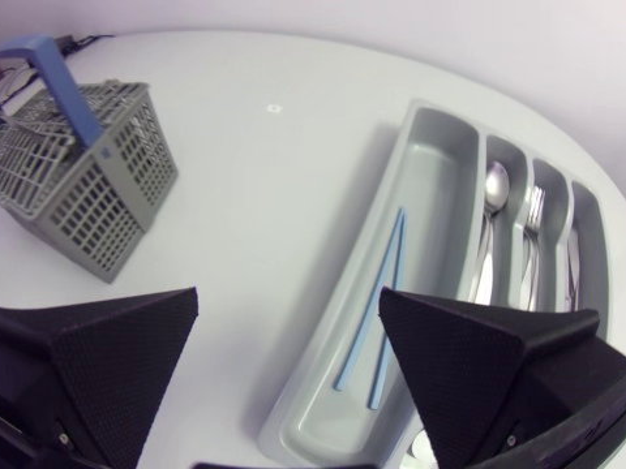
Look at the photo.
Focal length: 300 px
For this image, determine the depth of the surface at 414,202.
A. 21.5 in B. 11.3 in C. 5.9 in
B. 11.3 in
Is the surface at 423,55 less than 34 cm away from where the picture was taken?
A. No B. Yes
A. No
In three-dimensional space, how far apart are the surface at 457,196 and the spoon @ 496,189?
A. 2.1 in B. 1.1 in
A. 2.1 in
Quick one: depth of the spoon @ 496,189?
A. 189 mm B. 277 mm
B. 277 mm
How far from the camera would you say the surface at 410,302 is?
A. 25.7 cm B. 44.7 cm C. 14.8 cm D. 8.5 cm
D. 8.5 cm
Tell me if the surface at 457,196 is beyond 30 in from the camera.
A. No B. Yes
A. No
